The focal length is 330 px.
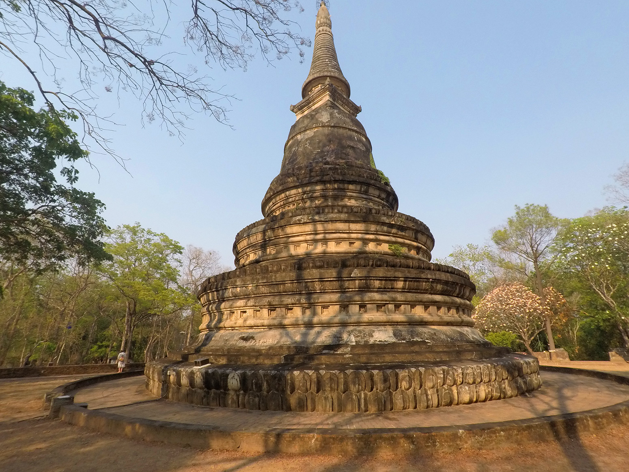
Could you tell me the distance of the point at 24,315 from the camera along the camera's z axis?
3067 cm

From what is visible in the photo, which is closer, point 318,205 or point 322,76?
point 318,205

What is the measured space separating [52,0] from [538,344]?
1432 inches

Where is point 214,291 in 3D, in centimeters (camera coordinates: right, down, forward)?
(-286, 160, 958)

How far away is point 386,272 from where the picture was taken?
8141 millimetres

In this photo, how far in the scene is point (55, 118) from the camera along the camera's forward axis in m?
5.47

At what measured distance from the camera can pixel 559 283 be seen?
33.8m

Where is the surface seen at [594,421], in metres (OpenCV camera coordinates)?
(3.95, 2.62, 4.71)

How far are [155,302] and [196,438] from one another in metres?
26.0

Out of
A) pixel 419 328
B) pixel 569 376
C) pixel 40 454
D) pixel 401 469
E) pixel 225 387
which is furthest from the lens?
pixel 569 376

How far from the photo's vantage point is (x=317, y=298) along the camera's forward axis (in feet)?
26.6

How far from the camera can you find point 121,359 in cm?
1692

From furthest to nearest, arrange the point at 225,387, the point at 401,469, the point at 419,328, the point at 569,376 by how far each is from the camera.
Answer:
the point at 569,376
the point at 419,328
the point at 225,387
the point at 401,469

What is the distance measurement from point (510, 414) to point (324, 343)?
360 cm

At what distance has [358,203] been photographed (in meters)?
12.1

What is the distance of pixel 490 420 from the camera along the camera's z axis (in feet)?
16.8

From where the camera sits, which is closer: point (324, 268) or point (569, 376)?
point (324, 268)

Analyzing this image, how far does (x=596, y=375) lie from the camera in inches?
385

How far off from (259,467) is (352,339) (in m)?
3.87

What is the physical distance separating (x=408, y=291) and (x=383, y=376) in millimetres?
3024

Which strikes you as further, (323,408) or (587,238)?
(587,238)

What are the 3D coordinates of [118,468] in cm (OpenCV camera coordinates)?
(-233, 275, 395)

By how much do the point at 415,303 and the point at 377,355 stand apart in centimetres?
216
